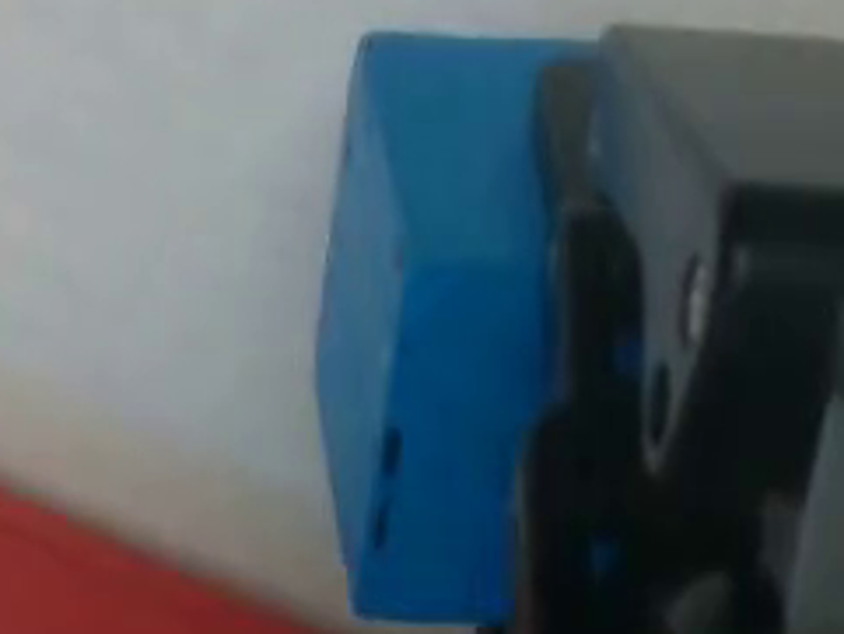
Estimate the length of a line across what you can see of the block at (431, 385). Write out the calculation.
Real size ≈ 7.5 cm
Endpoints: (411, 623), (461, 40)
Apparent size = √((461 − 411)² + (623 − 40)²) = 585 px
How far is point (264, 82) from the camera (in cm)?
29.9
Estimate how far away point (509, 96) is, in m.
0.262
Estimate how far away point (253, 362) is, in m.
0.317
